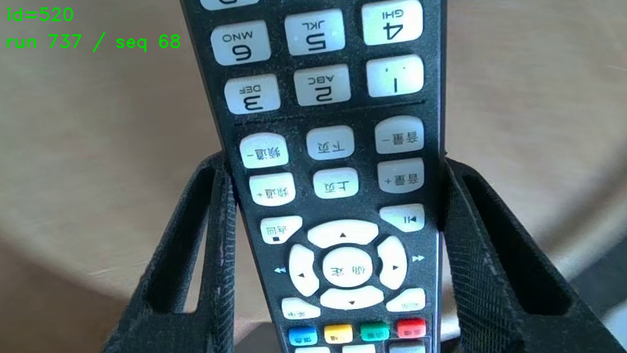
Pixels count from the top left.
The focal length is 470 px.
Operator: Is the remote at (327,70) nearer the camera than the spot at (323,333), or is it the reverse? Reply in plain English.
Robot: It looks like the remote at (327,70) is nearer.
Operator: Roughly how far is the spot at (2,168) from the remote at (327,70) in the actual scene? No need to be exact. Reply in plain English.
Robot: 0.17 metres or so.
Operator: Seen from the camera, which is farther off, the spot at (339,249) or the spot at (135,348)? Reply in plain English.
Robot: The spot at (339,249) is further away.
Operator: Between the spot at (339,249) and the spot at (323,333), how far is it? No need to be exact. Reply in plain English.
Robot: ~0.03 metres
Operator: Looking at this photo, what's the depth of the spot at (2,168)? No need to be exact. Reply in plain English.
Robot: Approximately 0.19 metres.
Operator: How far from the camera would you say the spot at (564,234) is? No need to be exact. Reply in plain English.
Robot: 0.23 metres.
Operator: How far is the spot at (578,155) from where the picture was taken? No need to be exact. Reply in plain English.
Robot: 0.23 metres from the camera.
